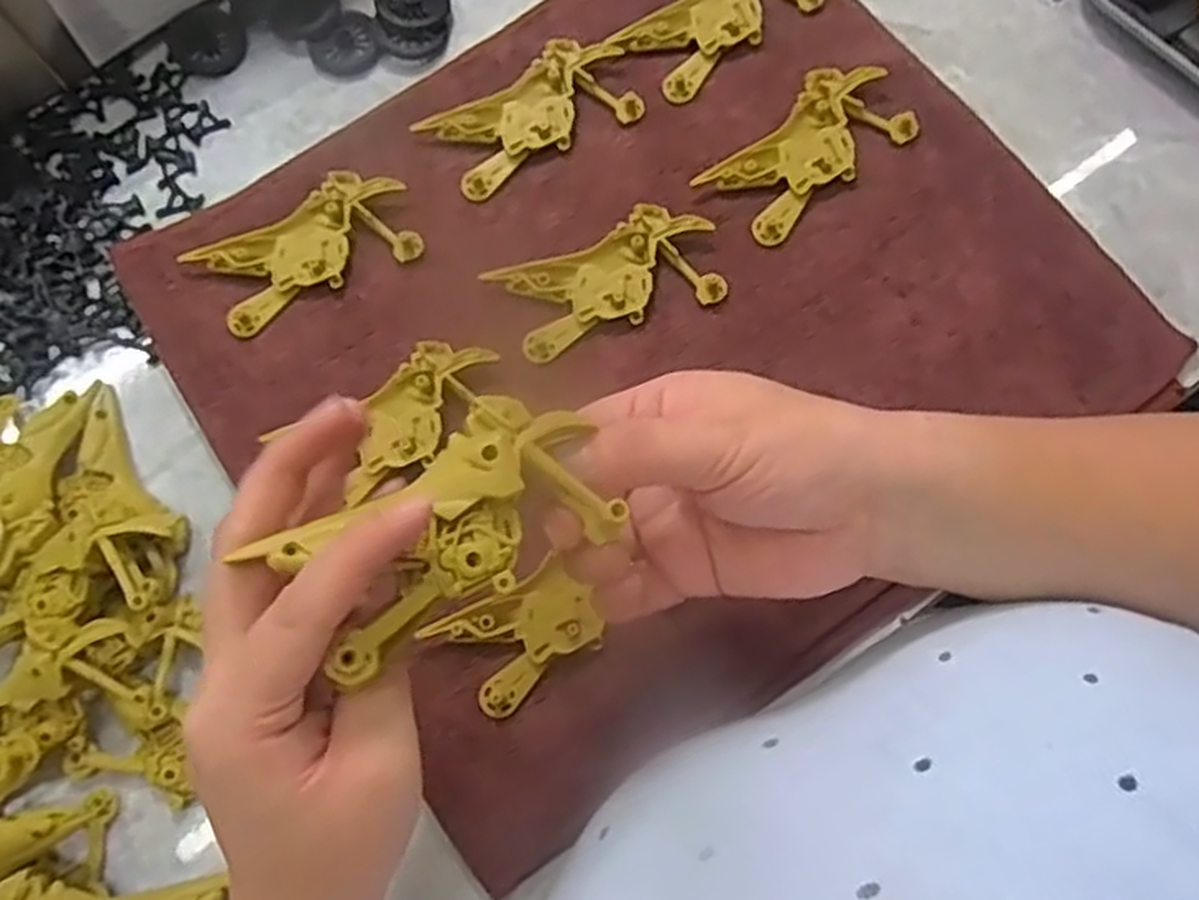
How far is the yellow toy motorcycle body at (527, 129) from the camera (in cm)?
45.1
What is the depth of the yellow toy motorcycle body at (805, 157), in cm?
44.0
